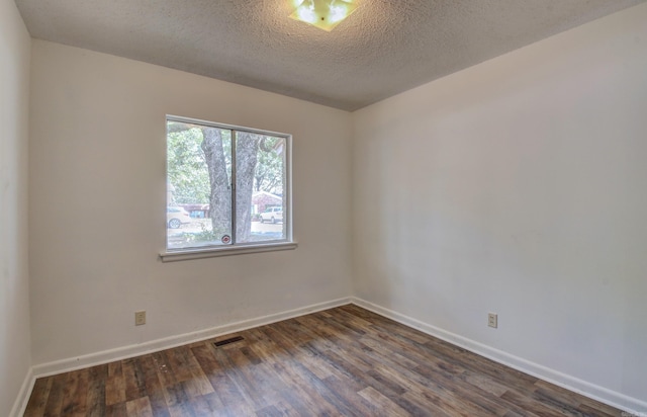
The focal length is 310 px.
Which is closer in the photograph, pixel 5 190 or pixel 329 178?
pixel 5 190

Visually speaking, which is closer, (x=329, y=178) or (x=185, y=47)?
(x=185, y=47)

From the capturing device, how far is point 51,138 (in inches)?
86.9

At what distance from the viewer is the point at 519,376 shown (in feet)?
7.24

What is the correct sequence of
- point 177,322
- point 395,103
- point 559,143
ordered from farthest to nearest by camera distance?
1. point 395,103
2. point 177,322
3. point 559,143

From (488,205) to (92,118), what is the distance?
3.17 metres

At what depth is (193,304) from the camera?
109 inches

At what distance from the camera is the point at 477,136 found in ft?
8.48

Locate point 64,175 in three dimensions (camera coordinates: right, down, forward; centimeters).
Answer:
(-189, -24, 225)

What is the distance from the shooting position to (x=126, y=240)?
8.12 feet

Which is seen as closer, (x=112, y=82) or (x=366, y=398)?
(x=366, y=398)

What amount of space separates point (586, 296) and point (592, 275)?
140 mm

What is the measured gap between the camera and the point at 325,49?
2.34 m

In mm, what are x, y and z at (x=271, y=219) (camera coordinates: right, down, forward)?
(-559, 114, 3326)

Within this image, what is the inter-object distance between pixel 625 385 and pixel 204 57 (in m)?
3.61

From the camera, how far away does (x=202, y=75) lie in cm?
279

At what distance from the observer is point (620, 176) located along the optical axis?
1876mm

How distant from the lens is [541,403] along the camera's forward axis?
6.24ft

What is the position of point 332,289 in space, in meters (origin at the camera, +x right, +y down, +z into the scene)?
(0.10, 0.98, 3.72)

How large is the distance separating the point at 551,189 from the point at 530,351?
1.18 meters

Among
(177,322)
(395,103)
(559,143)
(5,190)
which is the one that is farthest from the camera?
(395,103)

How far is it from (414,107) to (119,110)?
262 cm

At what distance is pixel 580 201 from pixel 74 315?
11.9 ft
